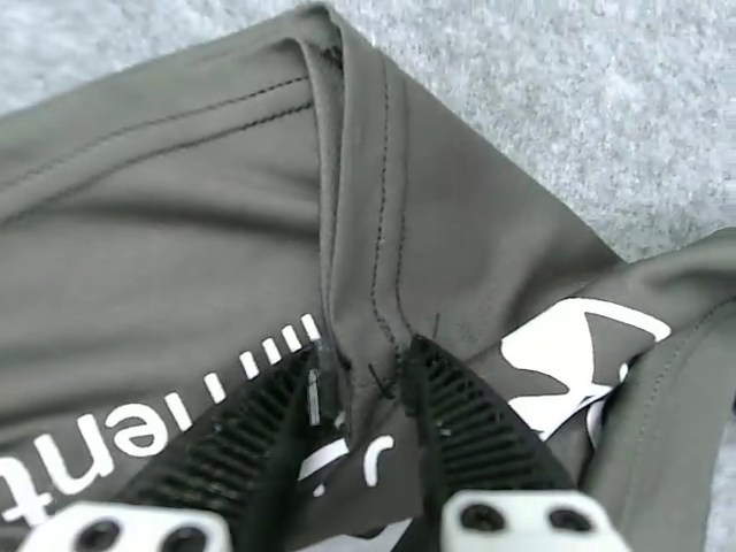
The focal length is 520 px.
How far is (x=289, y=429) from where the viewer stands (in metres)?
0.10

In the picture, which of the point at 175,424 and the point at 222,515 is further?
the point at 175,424

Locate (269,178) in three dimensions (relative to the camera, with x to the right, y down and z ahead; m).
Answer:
(-0.020, -0.021, 0.121)

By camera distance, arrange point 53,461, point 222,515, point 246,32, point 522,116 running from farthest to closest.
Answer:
point 522,116
point 246,32
point 53,461
point 222,515

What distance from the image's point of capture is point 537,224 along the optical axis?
14.4 cm

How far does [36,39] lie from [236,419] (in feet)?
0.31

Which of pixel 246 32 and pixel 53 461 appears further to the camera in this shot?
pixel 246 32

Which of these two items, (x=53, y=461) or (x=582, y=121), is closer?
(x=53, y=461)

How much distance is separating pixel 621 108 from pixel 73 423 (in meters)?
0.18

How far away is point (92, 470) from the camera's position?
107 millimetres

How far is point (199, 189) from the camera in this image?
11.5cm

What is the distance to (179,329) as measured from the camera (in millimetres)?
115

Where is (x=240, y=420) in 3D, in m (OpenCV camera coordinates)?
(-0.021, 0.028, 0.097)

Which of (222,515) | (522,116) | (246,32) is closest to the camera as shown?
(222,515)

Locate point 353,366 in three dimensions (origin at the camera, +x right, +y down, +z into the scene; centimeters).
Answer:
(0.0, 2.3, 12.2)

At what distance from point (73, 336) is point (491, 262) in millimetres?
101

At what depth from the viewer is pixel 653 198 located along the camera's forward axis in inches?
6.82

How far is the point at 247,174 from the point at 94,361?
5.2 cm

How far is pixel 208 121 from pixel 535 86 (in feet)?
0.32

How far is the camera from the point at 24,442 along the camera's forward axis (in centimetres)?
10.5

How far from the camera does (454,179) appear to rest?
0.14 meters

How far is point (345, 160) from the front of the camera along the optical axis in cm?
12.5
